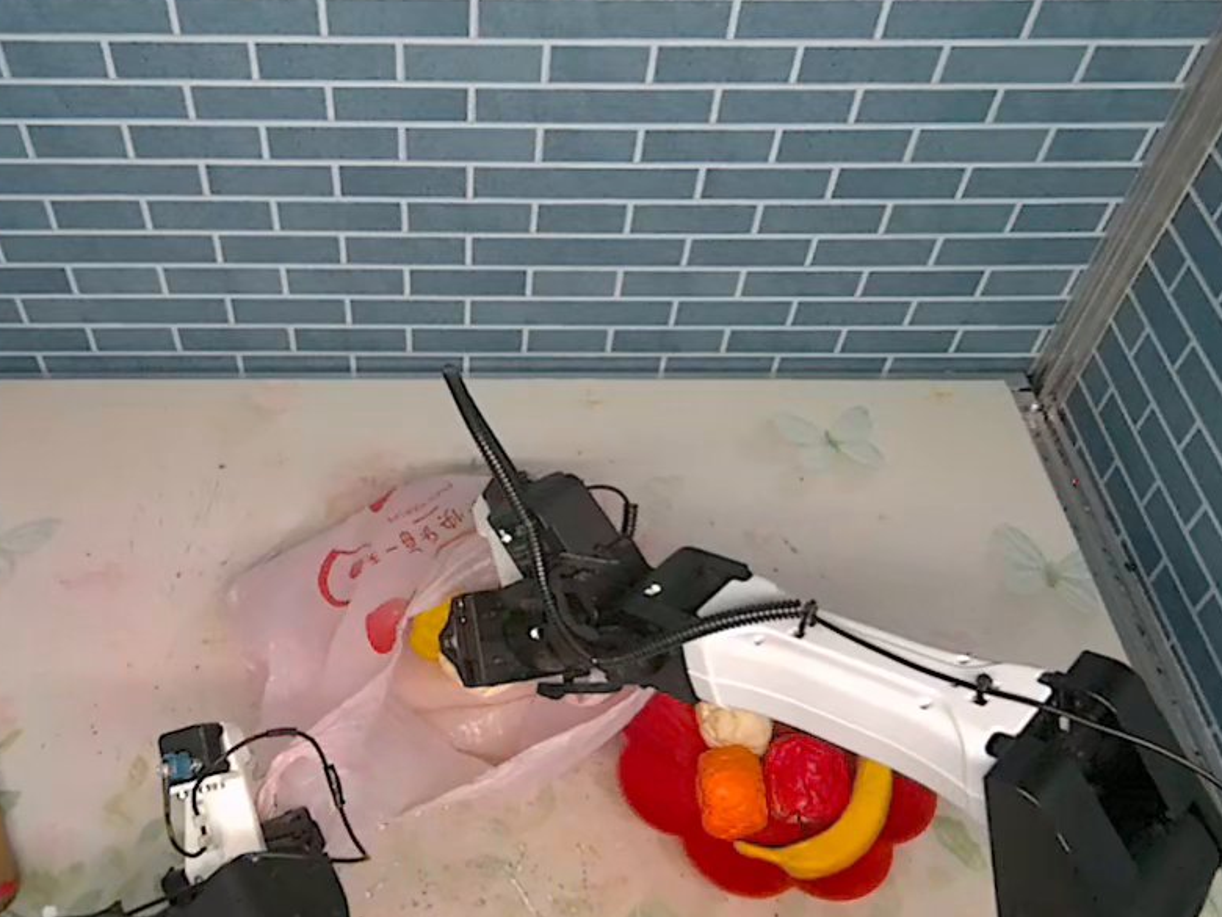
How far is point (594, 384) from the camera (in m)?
1.238
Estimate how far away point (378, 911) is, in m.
0.878
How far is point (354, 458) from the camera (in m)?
1.166
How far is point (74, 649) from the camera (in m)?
1.016
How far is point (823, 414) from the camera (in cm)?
121.5
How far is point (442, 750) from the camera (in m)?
0.931
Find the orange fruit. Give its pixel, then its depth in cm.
(729, 775), 88.9 cm
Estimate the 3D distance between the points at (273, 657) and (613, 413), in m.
0.513
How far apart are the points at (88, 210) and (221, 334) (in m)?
0.188
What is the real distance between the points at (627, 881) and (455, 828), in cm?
14.1
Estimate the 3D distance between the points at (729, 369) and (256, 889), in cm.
88.5
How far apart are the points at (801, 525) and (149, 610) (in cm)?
62.6
